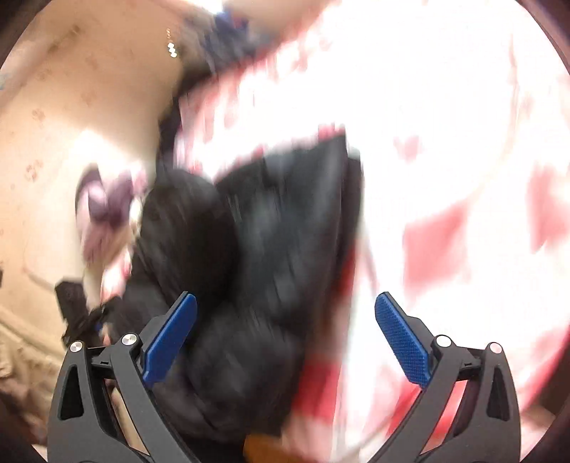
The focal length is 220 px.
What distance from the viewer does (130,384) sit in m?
0.040

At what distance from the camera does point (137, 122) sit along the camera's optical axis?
0.918m

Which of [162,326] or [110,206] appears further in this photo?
[110,206]

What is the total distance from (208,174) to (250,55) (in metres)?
0.707

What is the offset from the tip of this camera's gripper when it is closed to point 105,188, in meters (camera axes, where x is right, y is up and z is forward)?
(-0.620, 0.189, 0.440)

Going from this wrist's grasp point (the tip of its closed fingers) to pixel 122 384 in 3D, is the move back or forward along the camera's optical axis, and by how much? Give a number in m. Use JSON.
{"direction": "back", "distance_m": 0.090}

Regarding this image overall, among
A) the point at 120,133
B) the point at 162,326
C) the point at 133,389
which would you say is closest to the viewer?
the point at 133,389

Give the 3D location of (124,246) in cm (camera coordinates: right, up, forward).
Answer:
(-56.1, -4.8, 62.8)

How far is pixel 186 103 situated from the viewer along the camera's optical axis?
872 millimetres

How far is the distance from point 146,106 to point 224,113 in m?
0.627

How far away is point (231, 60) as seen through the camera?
84.9 cm

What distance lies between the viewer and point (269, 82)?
2.066ft

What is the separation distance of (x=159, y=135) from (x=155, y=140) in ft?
0.136

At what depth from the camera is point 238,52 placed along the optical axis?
80.6 cm

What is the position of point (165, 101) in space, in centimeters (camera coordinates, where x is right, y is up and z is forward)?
(-73.4, 81.8, 105.0)

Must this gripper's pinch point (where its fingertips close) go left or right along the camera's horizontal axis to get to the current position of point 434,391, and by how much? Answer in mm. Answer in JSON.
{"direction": "right", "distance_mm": 42}

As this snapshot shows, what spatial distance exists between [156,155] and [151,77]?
2.045ft

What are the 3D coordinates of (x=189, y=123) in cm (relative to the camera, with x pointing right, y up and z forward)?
(-45.2, 52.7, 89.9)

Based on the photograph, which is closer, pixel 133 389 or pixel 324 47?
pixel 133 389

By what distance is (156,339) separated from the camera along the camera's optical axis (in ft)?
0.223

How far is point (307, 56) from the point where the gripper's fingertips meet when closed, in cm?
71.0

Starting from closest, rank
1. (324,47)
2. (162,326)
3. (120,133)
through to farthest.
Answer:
(162,326)
(324,47)
(120,133)

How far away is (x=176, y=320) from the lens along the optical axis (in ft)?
0.282

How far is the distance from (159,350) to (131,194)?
30.92 inches

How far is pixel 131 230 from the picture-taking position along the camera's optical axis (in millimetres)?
632

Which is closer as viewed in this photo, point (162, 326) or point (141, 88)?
point (162, 326)
